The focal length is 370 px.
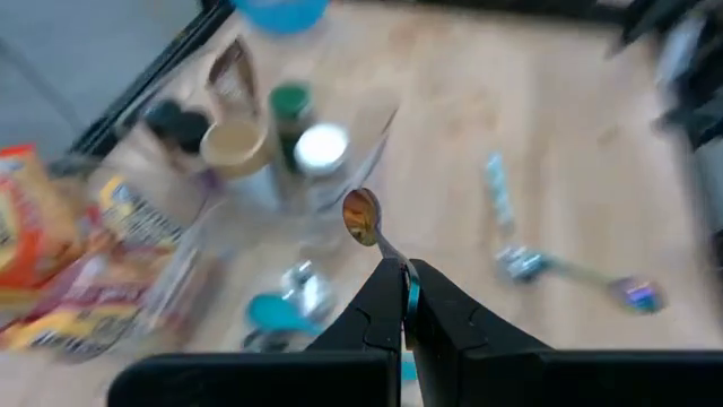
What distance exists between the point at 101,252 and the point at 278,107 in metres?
0.195

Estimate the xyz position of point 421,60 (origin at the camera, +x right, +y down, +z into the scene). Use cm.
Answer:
(9.1, -23.3, 57.7)

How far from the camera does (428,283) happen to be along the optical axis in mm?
87

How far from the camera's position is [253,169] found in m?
0.334

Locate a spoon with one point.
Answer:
[364, 217]

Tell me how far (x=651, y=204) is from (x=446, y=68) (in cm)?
32.9

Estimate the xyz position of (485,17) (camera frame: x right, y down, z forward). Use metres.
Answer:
(0.213, -0.335, 0.641)

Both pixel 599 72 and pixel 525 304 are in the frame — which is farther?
pixel 599 72

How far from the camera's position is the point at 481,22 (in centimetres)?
63.5

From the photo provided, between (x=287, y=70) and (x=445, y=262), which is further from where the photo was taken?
(x=287, y=70)

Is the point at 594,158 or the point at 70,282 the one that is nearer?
the point at 70,282

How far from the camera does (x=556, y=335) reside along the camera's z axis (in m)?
0.344

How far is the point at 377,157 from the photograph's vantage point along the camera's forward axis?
0.466m

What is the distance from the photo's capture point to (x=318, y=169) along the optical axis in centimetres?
32.3

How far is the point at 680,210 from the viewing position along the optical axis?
1.373 ft

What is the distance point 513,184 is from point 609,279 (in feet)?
0.467

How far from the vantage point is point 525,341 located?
0.060 meters

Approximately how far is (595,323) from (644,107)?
1.144ft
